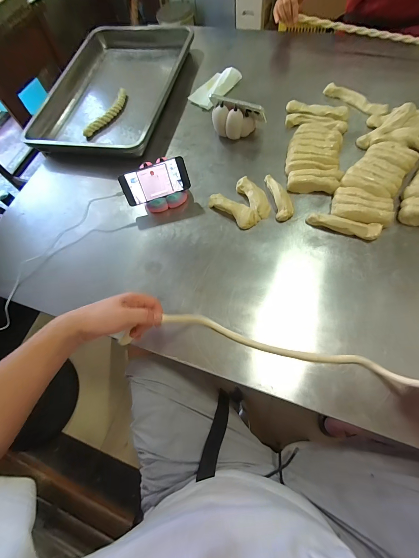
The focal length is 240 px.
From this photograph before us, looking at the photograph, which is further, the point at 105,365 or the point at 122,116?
the point at 105,365

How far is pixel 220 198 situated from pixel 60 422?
1211mm

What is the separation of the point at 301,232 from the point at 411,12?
1125 millimetres

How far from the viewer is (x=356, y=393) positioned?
1.380 feet

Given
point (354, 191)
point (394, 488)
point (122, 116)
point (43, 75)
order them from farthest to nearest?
point (43, 75) → point (122, 116) → point (354, 191) → point (394, 488)

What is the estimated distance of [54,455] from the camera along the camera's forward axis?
1.050 metres

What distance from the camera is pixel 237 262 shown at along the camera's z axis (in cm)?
55.0

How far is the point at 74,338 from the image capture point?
0.354 metres

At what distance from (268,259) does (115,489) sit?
4.078 feet

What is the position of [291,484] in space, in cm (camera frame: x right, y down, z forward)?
(14.9, 37.4, 44.1)

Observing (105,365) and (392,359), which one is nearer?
(392,359)

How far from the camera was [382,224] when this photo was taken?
0.548 metres

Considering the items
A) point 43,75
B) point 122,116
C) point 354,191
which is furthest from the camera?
point 43,75

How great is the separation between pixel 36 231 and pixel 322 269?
0.757 meters

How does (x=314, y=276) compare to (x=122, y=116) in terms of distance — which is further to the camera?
(x=122, y=116)

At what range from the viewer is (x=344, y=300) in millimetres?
496

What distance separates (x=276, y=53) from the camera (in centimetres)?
93.9

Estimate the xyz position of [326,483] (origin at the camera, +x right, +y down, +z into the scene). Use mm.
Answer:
(216, 379, 447)

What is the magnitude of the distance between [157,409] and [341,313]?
42.8 cm

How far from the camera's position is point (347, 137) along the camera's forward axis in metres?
0.694

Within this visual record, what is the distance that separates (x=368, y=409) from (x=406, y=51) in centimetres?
103.0

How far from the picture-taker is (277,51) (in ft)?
3.066

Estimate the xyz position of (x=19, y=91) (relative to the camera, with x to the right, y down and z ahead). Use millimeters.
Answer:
(-739, -728, 956)
